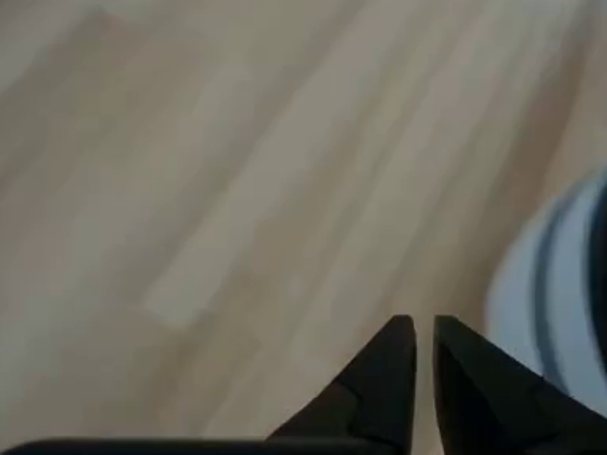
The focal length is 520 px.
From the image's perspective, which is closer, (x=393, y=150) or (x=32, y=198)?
(x=32, y=198)

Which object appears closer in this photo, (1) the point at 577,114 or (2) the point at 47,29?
(2) the point at 47,29

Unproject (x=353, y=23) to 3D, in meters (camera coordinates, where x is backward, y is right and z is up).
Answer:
(-0.290, 0.029, 0.113)

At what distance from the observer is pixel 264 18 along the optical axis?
0.278 meters

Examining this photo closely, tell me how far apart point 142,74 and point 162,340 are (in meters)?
0.121

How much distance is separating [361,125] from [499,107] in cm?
9.1

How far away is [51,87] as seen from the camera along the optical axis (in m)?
0.240

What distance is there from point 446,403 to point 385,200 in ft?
0.579

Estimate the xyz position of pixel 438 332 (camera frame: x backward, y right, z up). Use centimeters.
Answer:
(-9.4, 2.5, -2.0)

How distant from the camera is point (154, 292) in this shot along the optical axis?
0.220 meters

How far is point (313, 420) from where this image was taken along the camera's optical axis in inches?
2.48

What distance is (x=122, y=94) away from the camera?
0.246 metres

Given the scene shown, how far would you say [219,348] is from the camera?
0.218 m

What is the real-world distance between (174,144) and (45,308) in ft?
0.281

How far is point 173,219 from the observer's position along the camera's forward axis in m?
0.232

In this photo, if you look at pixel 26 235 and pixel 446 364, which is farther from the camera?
pixel 26 235

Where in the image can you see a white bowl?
(542,283)

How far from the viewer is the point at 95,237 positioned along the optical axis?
0.223m
